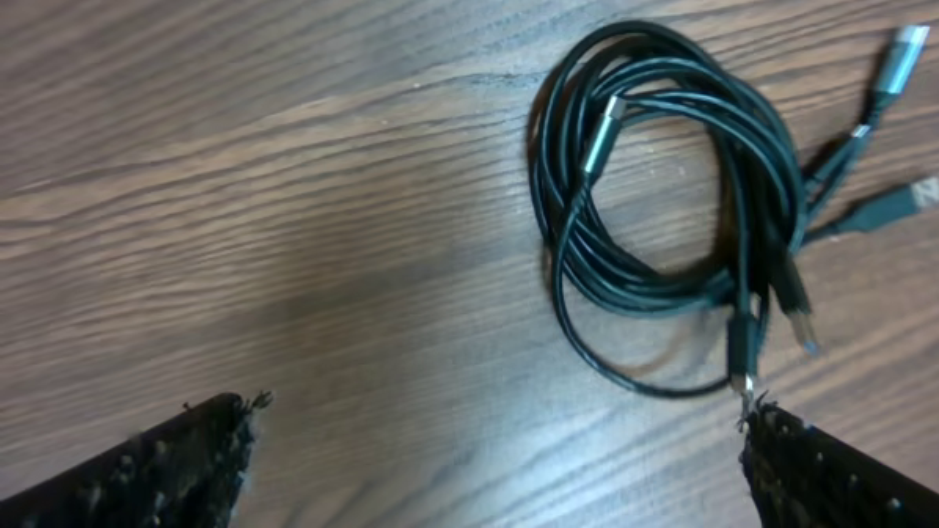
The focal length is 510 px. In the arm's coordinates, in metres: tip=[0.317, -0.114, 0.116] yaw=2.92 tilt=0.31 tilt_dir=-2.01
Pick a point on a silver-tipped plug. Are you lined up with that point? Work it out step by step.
Silver-tipped plug: pixel (908, 41)
Where the gripper would land: (480, 278)
Offset right in the picture ≈ 0.178 m
Offset up in the picture ≈ 0.103 m
Picture right, in the arm's axes = (cos(yaw), sin(yaw)) = (cos(2.92), sin(2.92)) = (-0.976, 0.220)
Picture up, in the arm's axes = (-sin(yaw), cos(yaw)) = (-0.220, -0.976)
Move = offset right × picture right + offset up × picture up = 0.178 × (-0.976, 0.220) + 0.103 × (-0.220, -0.976) = (-0.196, -0.061) m
New position = tip + move = (0.317, -0.114) + (-0.196, -0.061) = (0.121, -0.175) m
Distance to move = √((-0.196)² + (-0.061)²) = 0.205 m
Lined up (within 0.02 m)? 0.205 ≥ 0.02, so no
